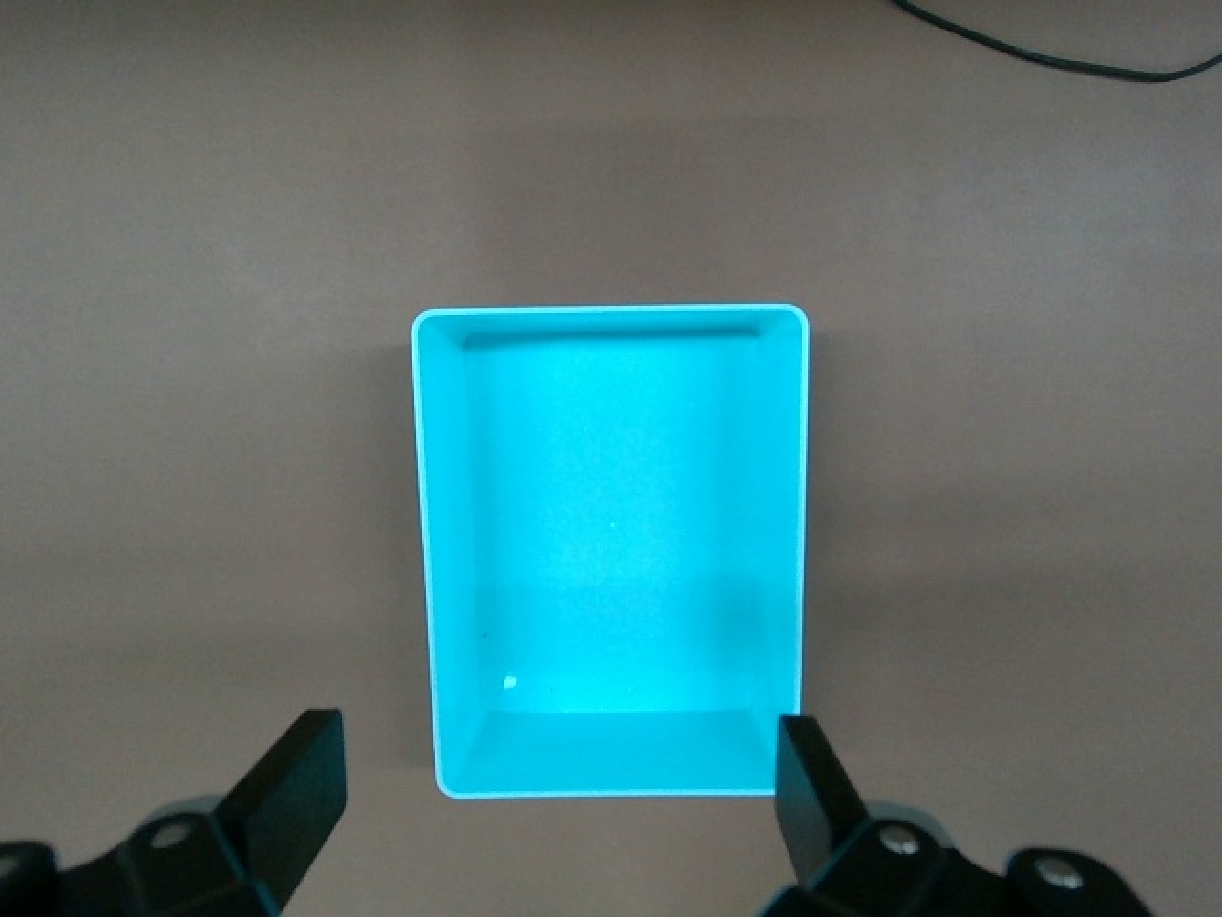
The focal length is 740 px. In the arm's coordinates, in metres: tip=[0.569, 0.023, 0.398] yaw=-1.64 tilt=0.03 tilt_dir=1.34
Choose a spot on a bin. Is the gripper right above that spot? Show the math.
Bin: at (611, 318)
Where the gripper would land: (610, 484)
Gap right in the picture ≈ 0.005 m
Gap up in the picture ≈ 0.116 m
Picture right, in the arm's axes = (cos(yaw), sin(yaw)) = (cos(-1.64), sin(-1.64)) = (-0.069, -0.998)
Picture up, in the arm's axes = (-sin(yaw), cos(yaw)) = (0.998, -0.069)
Move = gap right * picture right + gap up * picture up = 0.005 * (-0.069, -0.998) + 0.116 * (0.998, -0.069) = (0.115, -0.013) m
Goal = tip + move = (0.569, 0.023) + (0.115, -0.013) = (0.684, 0.010) m
Length of the move = sqrt(0.115^2 + (-0.013)^2) = 0.116 m
Lined up (within 0.02 m)? 0.116 >= 0.02, so no
